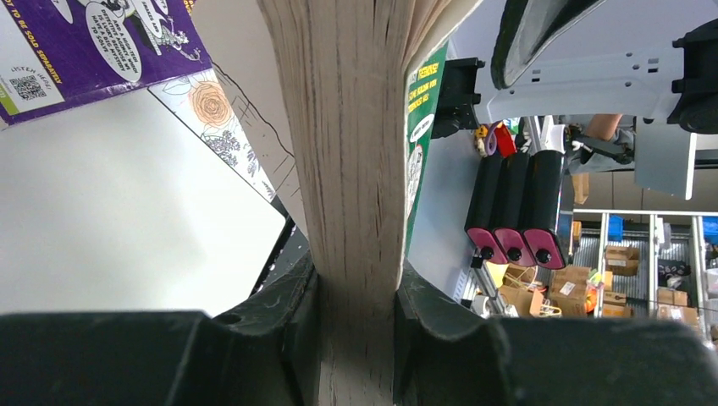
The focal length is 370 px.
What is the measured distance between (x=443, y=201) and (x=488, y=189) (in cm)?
15.4

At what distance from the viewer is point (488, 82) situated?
0.436 metres

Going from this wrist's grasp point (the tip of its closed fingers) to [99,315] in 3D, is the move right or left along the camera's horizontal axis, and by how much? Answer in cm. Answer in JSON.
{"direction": "left", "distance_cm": 2.3}

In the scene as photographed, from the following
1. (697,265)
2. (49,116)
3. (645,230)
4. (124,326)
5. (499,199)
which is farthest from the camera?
(645,230)

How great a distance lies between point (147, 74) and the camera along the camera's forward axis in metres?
0.260

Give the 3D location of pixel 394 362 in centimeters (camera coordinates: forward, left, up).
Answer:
(10.6, -1.0, -4.6)

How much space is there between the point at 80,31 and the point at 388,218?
255mm

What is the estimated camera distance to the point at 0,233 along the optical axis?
0.208 m

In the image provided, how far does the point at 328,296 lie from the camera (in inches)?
4.10

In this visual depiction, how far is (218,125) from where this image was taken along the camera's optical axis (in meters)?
0.336

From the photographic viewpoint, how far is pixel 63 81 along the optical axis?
219mm

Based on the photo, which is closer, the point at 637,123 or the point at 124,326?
the point at 124,326

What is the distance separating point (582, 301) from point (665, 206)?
1332 millimetres

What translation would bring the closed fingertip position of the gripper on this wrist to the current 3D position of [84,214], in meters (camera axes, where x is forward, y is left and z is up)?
(0.093, 0.184, 0.014)

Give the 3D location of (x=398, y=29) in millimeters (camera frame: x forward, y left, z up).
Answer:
(72, -7, 35)

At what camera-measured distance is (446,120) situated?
1.480ft

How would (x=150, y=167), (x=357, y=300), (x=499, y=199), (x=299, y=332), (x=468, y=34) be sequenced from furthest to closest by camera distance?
(x=499, y=199) → (x=468, y=34) → (x=150, y=167) → (x=357, y=300) → (x=299, y=332)

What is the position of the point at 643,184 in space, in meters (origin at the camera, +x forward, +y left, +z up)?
(1.020, -0.802, 0.063)

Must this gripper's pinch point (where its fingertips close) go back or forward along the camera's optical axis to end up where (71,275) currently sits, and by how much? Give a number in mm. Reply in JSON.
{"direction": "forward", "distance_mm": 85}

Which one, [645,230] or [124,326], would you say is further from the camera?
[645,230]

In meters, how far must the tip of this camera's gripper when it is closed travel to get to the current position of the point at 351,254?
0.053

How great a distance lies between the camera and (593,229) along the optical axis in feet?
12.920

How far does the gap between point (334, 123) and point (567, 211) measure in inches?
32.86

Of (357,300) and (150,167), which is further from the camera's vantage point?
(150,167)

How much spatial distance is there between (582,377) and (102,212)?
29.8 cm

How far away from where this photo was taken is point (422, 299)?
0.088 metres

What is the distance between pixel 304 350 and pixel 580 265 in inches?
175.40
